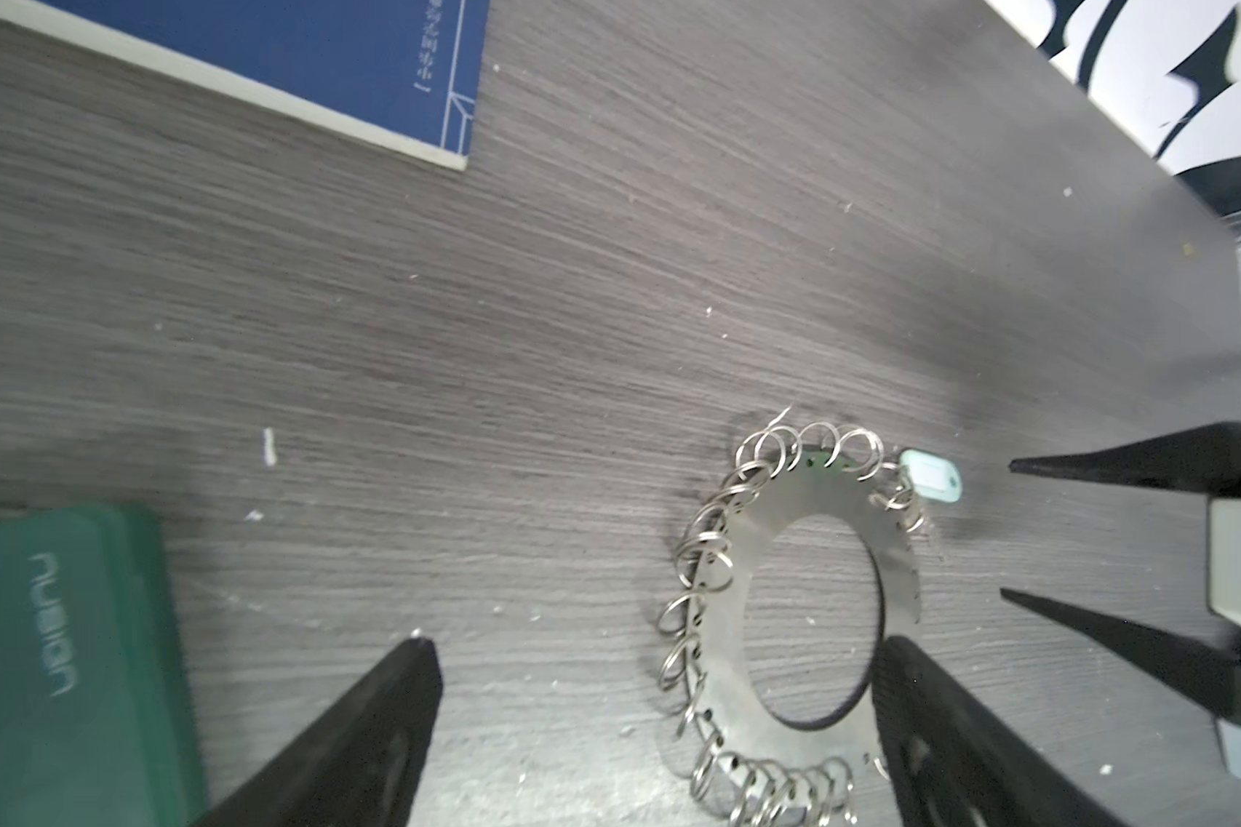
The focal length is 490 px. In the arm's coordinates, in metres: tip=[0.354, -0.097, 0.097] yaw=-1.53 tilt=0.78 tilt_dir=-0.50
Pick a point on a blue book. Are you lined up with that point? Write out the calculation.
Blue book: at (353, 52)
Where the gripper would land if lowered straight down: (532, 590)
Offset right in the image ~ -0.067 m
Offset up in the image ~ 0.158 m
Image right, in the arm's axes = (cos(yaw), sin(yaw)) = (cos(-1.53), sin(-1.53)) = (0.041, -0.999)
Image up, in the arm's axes = (-sin(yaw), cos(yaw)) = (0.999, 0.041)
Move = offset right * image right + offset up * image up = -0.067 * (0.041, -0.999) + 0.158 * (0.999, 0.041) = (0.155, 0.073) m
New position = tip + move = (0.354, -0.097) + (0.155, 0.073) = (0.509, -0.024) m
Length of the move = sqrt(0.155**2 + 0.073**2) = 0.171 m
Lined up (within 0.02 m)? 0.171 >= 0.02, so no
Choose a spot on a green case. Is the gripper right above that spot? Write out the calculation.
Green case: at (67, 758)
Where the gripper would land if lowered straight down: (532, 590)
Offset right in the image ~ -0.101 m
Offset up in the image ~ -0.017 m
Image right, in the arm's axes = (cos(yaw), sin(yaw)) = (cos(-1.53), sin(-1.53)) = (0.041, -0.999)
Image up, in the arm's axes = (-sin(yaw), cos(yaw)) = (0.999, 0.041)
Move = offset right * image right + offset up * image up = -0.101 * (0.041, -0.999) + (-0.017) * (0.999, 0.041) = (-0.021, 0.100) m
New position = tip + move = (0.354, -0.097) + (-0.021, 0.100) = (0.333, 0.003) m
Length of the move = sqrt((-0.021)**2 + 0.100**2) = 0.102 m
Lined up (within 0.02 m)? 0.102 >= 0.02, so no
